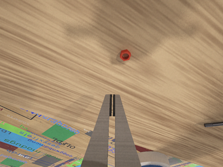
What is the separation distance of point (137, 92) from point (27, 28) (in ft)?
0.436

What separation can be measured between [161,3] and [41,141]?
28.5cm

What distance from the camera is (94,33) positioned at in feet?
0.426

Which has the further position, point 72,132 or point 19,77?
point 72,132

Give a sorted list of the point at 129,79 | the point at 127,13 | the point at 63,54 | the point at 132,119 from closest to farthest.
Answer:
the point at 127,13, the point at 63,54, the point at 129,79, the point at 132,119

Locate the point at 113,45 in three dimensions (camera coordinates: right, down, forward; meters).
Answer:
(0.002, -0.037, 0.137)

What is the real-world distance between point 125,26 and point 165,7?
0.114ft

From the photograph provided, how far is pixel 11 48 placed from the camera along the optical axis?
0.140 m

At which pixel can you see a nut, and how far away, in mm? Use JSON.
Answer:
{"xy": [126, 57], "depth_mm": 143}

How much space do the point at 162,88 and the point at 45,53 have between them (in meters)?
0.136

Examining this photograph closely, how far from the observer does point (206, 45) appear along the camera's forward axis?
0.137 meters

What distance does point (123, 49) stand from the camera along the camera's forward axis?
14.0cm

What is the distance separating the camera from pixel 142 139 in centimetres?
25.6

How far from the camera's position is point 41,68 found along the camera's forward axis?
6.10 inches

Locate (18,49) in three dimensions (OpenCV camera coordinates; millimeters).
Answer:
(-92, -34, 140)

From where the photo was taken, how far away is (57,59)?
14.7 centimetres

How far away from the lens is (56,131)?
24.3cm

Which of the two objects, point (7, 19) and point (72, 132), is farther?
point (72, 132)
